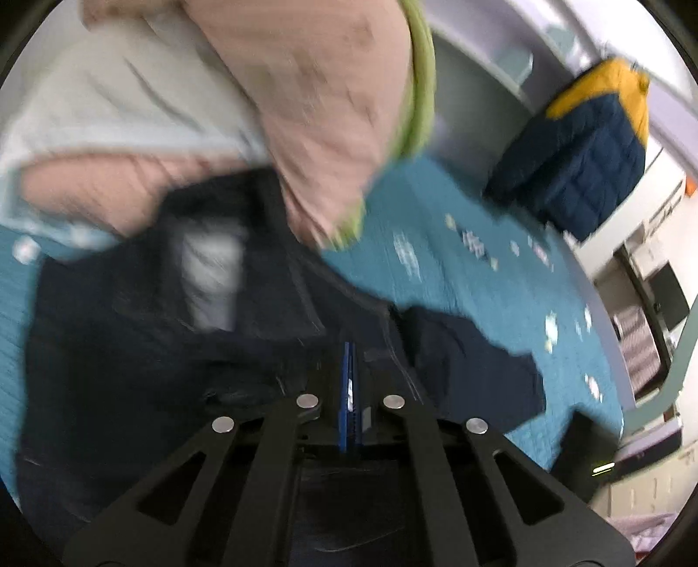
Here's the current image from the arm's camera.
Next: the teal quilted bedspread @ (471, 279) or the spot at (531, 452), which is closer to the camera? the spot at (531, 452)
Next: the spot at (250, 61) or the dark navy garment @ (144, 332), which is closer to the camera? the spot at (250, 61)
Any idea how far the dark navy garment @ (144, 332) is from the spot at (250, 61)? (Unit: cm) 23.3 cm
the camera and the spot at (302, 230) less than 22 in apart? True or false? true
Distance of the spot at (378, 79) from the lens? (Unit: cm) 17.3 cm
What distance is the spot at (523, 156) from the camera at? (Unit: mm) 548 mm
